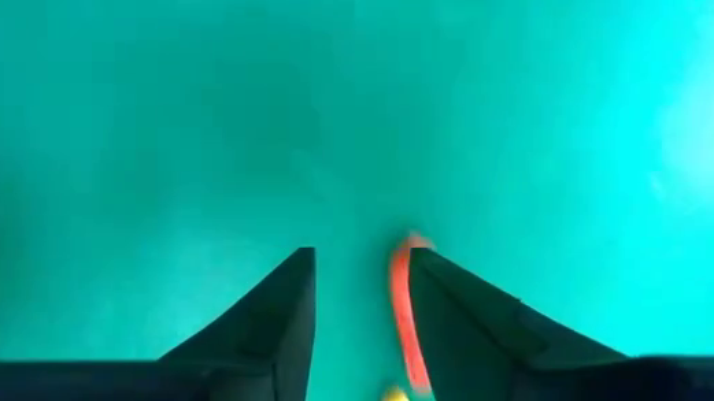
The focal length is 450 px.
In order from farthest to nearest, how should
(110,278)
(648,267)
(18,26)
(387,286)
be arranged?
(648,267) > (387,286) > (110,278) > (18,26)

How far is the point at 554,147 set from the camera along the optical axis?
5.93 inches

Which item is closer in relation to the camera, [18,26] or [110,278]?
[18,26]

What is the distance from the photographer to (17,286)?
0.413 feet

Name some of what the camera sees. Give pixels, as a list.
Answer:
- thin red chilli (410, 322)

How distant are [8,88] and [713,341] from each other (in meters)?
0.265

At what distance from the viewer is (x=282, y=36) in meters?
0.123

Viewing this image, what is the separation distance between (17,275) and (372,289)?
10.8cm

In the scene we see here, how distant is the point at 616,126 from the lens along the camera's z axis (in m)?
0.153

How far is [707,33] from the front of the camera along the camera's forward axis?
15.1 cm

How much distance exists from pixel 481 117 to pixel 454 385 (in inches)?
3.37

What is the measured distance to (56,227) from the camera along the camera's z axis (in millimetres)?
124

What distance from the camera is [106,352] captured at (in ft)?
0.449

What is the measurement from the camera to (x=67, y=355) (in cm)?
13.5

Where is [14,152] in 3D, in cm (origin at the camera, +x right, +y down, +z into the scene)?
(-9.4, -1.3, 11.6)

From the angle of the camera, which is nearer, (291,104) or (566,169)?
(291,104)

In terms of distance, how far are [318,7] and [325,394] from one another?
0.128 meters

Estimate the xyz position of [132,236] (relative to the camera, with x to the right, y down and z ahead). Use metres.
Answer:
(-0.067, 0.011, 0.129)
